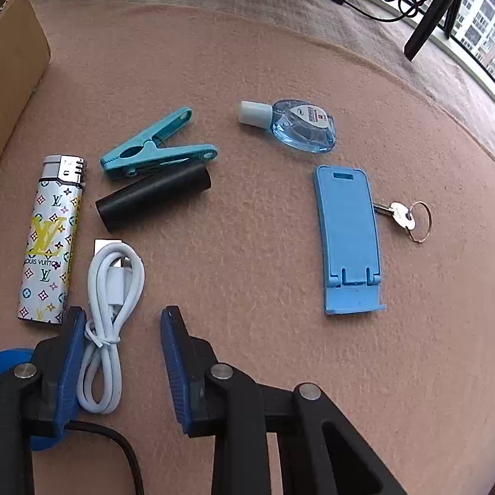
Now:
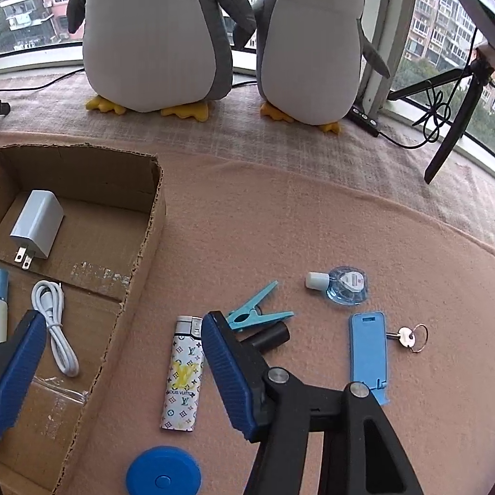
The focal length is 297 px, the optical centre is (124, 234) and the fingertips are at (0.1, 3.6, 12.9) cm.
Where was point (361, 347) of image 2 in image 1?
[337, 216]
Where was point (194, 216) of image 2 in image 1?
[86, 54]
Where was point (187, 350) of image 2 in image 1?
[50, 199]
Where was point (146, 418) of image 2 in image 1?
[5, 304]
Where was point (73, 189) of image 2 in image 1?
out of view
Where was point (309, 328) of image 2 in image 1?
[247, 177]
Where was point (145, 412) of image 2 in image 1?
[4, 296]
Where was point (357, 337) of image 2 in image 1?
[327, 200]
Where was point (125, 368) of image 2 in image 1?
out of view
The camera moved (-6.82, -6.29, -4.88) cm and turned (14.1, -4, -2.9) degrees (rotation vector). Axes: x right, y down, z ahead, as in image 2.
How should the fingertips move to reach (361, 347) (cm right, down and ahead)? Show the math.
Same point in image 1: (337, 216)
Lens distortion: too large to triangulate
Depth ≈ 16.1 cm
Right of the camera ≈ 18.4 cm
Down from the camera ≈ 8.7 cm
Offset = (right, down, depth) − fingertips = (18.4, 8.7, 16.1) − (0.1, 3.6, 12.9) = (18.3, 5.1, 3.2) cm
If I closed now, would that point be between the fingertips? no
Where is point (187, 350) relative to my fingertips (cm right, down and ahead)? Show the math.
Same point in image 1: (50, 199)
Lens distortion: small
With the camera's turn undone = (50, 199) rotated by (-14.1, 4, 2.9) degrees = (72, 269)
Shift in x = 72 − 187 = -115 px
Pixels from centre = 72 − 124 = -52 px
Depth = (focal length × move right − pixels from centre × move ahead) ÷ shift = (297 × (-6.82) − (-52) × (-4.88)) ÷ (-115) = (-2025.54 − 253.76) ÷ (-115) = -2279.3 ÷ (-115) = 19.8 cm
Right of the camera ≈ 4.5 cm
Down from the camera ≈ 8.3 cm
Offset = (right, down, depth) − fingertips = (4.5, 8.3, 19.8) − (0.1, 3.6, 12.9) = (4.4, 4.7, 6.9) cm
If I closed now, would that point be between the fingertips? no
